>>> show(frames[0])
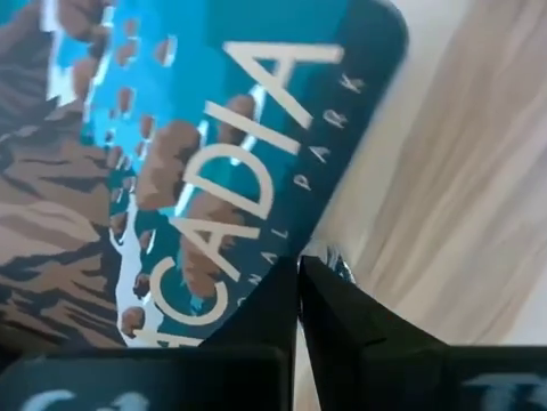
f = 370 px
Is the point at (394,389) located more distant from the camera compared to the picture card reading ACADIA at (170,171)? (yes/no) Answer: No.
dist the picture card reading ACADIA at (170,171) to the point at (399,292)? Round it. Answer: About 9 centimeters, straight-line.
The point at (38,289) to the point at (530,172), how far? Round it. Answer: It's about 18 centimeters.
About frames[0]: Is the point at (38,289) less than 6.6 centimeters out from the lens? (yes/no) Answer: No.
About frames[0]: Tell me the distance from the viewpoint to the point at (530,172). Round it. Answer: Roughly 11 centimeters from the viewpoint.
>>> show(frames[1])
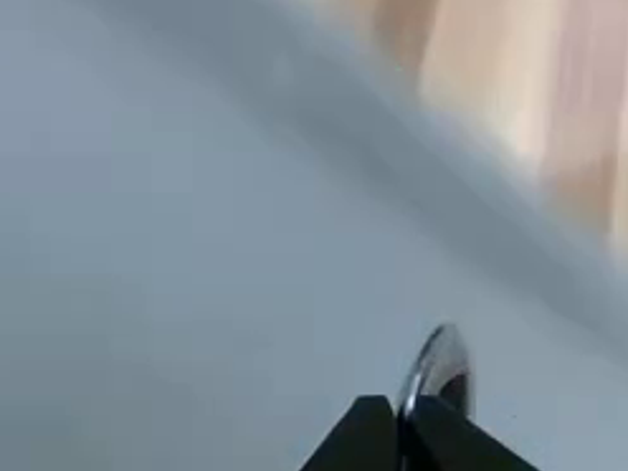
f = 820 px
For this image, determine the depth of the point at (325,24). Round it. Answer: Maybe 20 centimeters.
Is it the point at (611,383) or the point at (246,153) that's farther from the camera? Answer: It's the point at (611,383).
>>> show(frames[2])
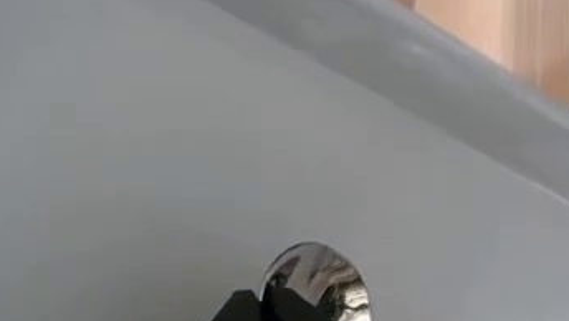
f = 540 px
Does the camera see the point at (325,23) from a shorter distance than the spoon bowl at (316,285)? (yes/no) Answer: No.
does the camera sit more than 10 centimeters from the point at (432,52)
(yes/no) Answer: Yes.
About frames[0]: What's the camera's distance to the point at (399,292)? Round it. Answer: The depth is 13 centimeters.
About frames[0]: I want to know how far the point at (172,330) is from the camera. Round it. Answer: The camera is 14 centimeters from the point at (172,330).
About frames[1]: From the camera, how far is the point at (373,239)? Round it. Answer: Close to 21 centimeters.
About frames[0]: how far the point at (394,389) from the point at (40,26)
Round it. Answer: Just about 13 centimeters.
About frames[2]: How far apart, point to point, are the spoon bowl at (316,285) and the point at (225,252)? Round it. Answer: Estimated: 3 centimeters.
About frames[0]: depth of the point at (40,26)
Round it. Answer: 11 centimeters.
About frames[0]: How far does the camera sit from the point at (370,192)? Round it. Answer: The point at (370,192) sits about 12 centimeters away.
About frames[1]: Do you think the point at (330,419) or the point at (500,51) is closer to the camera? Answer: The point at (330,419), it seems.
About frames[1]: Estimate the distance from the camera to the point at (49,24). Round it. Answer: I'd estimate 18 centimeters.
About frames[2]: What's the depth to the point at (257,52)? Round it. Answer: 18 centimeters from the camera.
